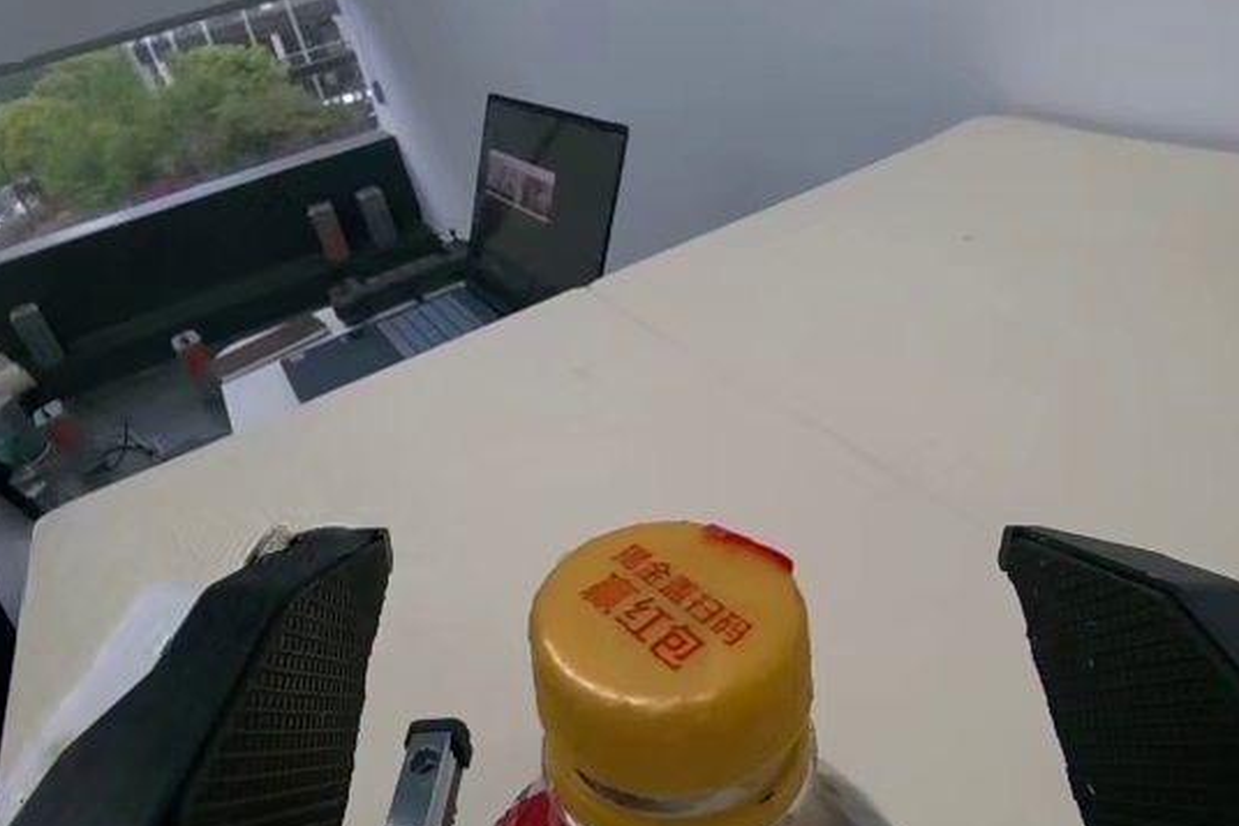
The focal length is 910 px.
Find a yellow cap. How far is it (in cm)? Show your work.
Location: (669, 632)
Opposite edges: (539, 703), (810, 676)
Size in pixels = √((810 − 539)² + (703 − 676)²) = 272 px
Physical size ≈ 2.7 cm
Depth = focal length × physical size ÷ size in pixels = 910 × 2.7 ÷ 272 = 9.0 cm
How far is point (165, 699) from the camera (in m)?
0.065
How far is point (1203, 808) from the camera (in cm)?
7.0
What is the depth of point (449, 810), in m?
0.176
